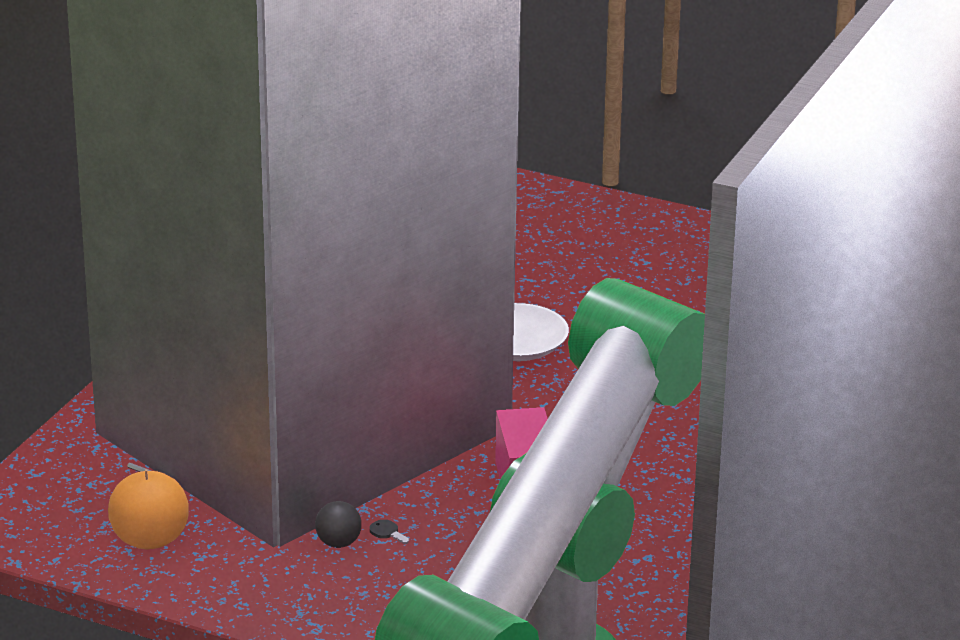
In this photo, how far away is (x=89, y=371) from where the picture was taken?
431.9 centimetres

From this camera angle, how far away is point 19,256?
4.624 meters

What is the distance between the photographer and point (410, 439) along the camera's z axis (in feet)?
9.163

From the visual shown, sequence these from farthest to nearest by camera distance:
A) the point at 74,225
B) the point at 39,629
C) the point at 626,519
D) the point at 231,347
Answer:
1. the point at 74,225
2. the point at 39,629
3. the point at 231,347
4. the point at 626,519

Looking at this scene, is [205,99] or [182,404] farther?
[182,404]

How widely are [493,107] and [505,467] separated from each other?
1.159 feet

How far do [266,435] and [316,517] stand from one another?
104mm

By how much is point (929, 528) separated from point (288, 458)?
2.544 feet

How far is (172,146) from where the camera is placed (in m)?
2.601

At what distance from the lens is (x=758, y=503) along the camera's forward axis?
7.837 feet

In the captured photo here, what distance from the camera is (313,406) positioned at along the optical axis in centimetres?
267.3

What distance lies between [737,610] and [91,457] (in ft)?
2.479

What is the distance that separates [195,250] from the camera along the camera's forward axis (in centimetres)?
263.3

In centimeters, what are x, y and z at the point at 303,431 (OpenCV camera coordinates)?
(-16.5, 10.4, 267.6)

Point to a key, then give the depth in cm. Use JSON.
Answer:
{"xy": [386, 530], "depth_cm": 273.4}

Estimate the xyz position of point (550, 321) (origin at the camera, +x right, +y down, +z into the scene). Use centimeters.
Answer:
(7.5, 0.2, 305.6)

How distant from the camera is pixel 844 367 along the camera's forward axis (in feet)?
8.393

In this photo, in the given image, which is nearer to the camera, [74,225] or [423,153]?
[423,153]
